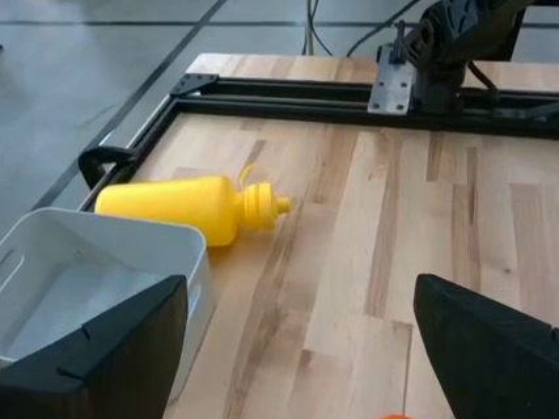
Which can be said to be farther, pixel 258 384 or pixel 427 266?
pixel 427 266

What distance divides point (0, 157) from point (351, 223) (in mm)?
2347

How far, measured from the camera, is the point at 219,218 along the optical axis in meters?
0.409

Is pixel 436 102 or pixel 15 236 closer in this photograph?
pixel 15 236

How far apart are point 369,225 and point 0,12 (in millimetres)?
4550

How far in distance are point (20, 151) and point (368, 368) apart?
2.415 m

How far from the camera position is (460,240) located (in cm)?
42.4

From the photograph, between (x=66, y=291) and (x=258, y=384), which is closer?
(x=258, y=384)

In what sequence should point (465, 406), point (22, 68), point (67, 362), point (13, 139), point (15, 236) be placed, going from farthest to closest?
point (22, 68)
point (13, 139)
point (15, 236)
point (465, 406)
point (67, 362)

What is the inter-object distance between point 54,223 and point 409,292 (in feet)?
1.127

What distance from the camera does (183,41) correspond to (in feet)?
9.503

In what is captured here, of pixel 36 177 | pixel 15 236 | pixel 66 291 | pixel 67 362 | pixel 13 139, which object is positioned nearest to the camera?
pixel 67 362

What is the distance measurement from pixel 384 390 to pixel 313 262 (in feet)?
0.450

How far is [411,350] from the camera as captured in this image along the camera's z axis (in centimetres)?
35.2

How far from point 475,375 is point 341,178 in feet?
1.400

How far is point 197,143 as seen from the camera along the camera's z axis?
1.902ft

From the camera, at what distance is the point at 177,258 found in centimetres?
39.4

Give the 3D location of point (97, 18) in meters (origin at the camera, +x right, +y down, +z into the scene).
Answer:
(-1.461, -1.526, 3.354)

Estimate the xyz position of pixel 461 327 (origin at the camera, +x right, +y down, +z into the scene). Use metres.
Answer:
(0.037, 0.024, 0.086)

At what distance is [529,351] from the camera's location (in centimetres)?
6.9

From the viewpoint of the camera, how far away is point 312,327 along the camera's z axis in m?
0.375

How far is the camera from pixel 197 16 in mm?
3172

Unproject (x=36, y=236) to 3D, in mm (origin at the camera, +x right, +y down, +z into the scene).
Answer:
(-239, 26, 405)
